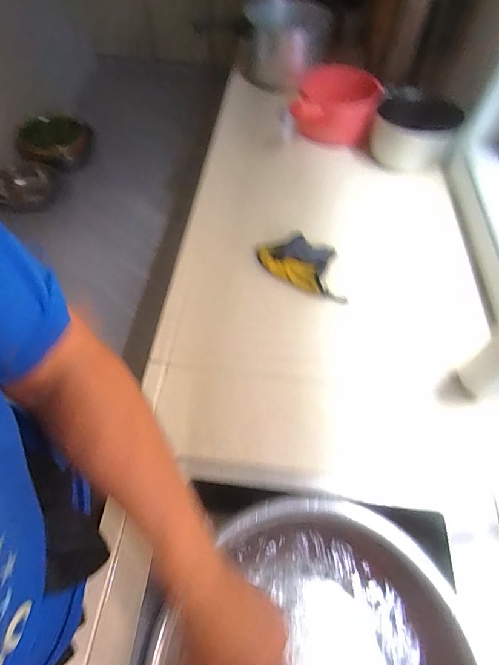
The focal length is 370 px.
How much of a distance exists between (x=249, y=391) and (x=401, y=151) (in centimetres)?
71.6

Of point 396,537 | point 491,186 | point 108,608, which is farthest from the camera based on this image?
point 491,186

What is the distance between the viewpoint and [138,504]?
31.2 centimetres

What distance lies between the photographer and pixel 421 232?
35.98 inches

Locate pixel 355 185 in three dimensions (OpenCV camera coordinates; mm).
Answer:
(287, -401, 1015)

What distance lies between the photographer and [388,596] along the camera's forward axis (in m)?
0.52

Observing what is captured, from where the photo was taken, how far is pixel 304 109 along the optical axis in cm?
93.9

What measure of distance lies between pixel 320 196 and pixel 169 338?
70.3 centimetres

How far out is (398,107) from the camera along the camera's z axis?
96.9 centimetres

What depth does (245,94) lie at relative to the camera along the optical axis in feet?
3.71

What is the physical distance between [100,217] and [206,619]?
208.4 centimetres

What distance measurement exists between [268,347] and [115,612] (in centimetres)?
40.3

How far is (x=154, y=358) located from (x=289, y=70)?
3.185 feet

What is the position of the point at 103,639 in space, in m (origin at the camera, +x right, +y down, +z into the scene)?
(-0.160, 0.338, 0.411)

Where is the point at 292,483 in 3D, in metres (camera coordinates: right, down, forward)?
(0.059, 0.209, 0.518)

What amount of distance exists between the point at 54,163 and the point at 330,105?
5.518 feet

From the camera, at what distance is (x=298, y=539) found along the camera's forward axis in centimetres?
53.6

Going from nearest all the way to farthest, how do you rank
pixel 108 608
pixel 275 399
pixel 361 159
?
pixel 108 608, pixel 275 399, pixel 361 159

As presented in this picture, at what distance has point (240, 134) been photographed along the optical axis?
118.6 cm

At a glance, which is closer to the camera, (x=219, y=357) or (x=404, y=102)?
(x=219, y=357)

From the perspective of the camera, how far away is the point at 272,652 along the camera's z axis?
305mm

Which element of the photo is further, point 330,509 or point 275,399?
point 275,399

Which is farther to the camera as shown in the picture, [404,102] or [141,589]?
[404,102]
